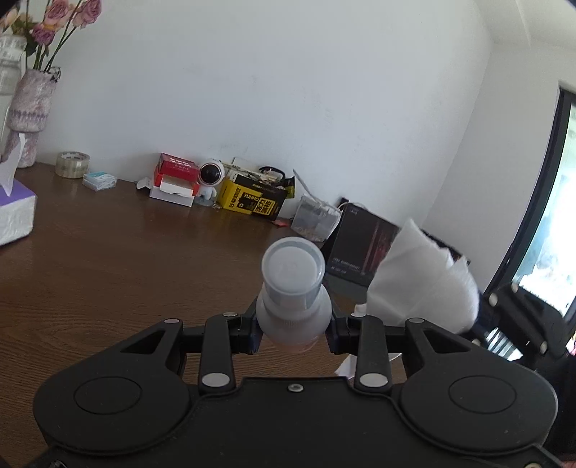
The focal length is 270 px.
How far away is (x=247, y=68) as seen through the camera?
2.168 feet

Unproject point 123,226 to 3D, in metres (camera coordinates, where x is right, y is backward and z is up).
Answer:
(-0.321, -0.427, 0.021)

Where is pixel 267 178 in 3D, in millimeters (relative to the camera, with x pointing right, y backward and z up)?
(-89, -834, 186)

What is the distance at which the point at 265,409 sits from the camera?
5.1 centimetres

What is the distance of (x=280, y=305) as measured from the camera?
94 millimetres

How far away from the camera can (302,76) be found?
757 mm

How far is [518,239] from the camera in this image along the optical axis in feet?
3.674

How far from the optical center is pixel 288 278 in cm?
8.7

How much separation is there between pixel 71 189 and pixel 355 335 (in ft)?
2.055

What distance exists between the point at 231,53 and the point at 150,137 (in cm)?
32.8

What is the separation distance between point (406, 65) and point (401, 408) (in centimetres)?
125.0

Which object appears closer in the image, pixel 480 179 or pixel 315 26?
pixel 315 26

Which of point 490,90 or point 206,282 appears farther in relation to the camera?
point 490,90

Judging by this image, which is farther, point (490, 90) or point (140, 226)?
point (490, 90)

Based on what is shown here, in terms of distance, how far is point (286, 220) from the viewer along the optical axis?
94.2cm

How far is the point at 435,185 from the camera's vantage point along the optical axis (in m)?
1.420

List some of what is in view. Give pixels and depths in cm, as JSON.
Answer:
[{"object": "brown wooden table", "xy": [108, 273], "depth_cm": 30.2}, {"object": "wide ribbed screw cap", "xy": [293, 268], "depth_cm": 8.8}, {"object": "translucent plastic bottle", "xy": [292, 288], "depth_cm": 8.6}]

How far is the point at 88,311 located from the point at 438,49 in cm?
154.5
